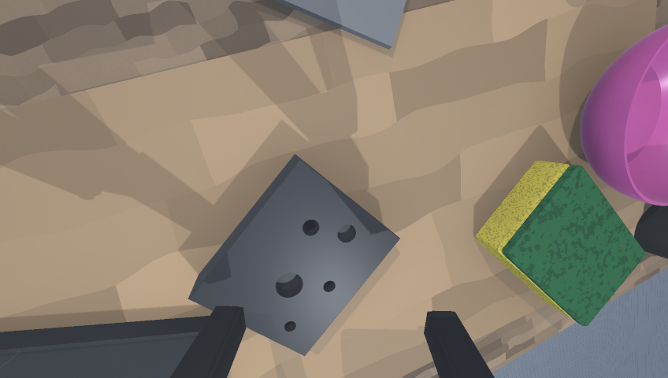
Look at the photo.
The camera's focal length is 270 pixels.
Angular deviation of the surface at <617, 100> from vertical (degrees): 9
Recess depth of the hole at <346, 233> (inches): 0.2
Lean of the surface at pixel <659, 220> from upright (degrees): 0
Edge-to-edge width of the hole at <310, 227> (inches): 0.3
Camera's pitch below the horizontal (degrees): 71
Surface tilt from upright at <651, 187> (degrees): 25
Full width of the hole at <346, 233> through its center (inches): 0.4
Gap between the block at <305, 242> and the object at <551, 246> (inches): 2.6
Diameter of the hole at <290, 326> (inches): 0.2
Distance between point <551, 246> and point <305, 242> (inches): 5.7
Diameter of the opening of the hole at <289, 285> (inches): 0.5
